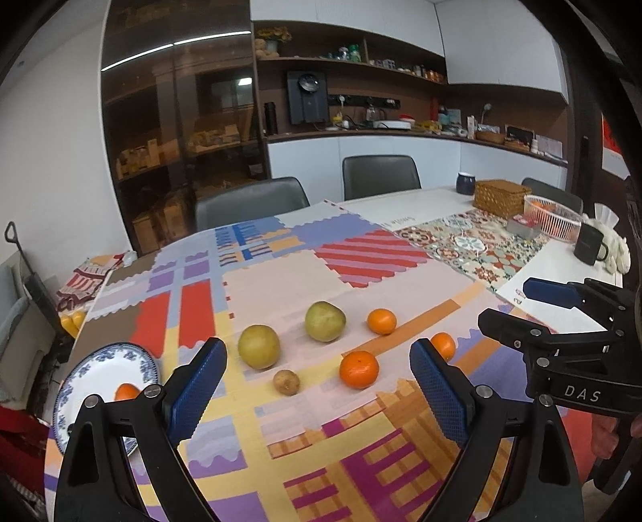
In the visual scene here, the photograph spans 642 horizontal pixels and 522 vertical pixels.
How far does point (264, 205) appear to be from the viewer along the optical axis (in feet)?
2.478

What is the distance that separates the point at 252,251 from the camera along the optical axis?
0.534m

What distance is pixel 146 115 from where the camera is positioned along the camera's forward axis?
0.835m

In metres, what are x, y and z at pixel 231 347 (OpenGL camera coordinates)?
(-0.113, -0.097, -0.297)

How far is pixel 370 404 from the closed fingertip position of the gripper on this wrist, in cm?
14.0

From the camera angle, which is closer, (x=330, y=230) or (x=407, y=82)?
(x=330, y=230)

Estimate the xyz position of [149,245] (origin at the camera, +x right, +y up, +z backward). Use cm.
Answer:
(-95.8, 16.0, -116.0)

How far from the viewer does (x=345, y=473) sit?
15.8cm

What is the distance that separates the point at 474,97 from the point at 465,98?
0.355ft

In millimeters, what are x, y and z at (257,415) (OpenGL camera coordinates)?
(-61, -143, -215)

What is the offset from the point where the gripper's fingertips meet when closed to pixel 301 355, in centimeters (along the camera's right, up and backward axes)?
(-2.0, -6.2, -15.1)

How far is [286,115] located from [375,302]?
1513 millimetres

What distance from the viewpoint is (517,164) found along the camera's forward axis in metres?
1.191

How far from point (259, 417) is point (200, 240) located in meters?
0.554

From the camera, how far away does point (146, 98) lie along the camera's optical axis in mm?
782

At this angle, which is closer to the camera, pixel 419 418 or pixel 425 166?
pixel 419 418

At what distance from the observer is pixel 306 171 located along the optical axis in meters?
1.207

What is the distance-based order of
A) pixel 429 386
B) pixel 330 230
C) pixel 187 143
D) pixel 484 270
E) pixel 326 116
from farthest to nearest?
pixel 326 116, pixel 187 143, pixel 330 230, pixel 484 270, pixel 429 386

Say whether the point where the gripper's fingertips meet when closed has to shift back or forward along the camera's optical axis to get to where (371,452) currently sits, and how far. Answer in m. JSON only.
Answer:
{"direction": "forward", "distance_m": 0.043}

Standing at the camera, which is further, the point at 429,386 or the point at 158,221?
the point at 158,221

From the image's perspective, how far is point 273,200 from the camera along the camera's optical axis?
2.511 feet

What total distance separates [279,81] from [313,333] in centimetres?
165.7

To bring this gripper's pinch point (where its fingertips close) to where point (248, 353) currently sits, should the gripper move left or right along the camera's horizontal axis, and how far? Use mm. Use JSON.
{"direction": "left", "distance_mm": 74}

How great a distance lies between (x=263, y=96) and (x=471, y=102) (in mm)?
1749

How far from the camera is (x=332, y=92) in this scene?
140.6 cm

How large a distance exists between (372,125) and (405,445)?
1.733m

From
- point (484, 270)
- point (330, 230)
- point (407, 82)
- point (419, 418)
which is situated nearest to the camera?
point (419, 418)
